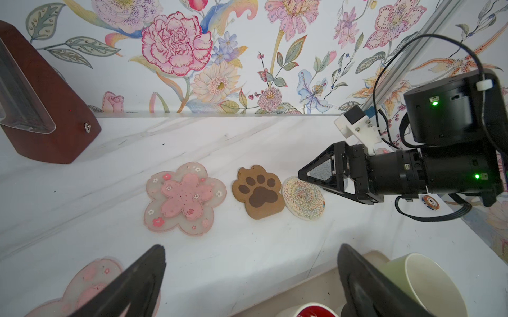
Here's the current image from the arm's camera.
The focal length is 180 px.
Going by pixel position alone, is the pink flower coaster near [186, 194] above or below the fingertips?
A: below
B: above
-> B
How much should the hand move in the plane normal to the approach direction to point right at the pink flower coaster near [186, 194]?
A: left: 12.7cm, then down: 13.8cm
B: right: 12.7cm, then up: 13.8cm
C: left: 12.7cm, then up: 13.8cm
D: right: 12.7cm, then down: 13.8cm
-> A
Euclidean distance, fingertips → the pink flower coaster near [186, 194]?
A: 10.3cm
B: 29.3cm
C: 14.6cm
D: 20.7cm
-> B
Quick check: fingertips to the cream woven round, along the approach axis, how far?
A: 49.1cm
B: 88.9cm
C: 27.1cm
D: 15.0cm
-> C
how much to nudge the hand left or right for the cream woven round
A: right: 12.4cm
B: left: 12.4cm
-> A
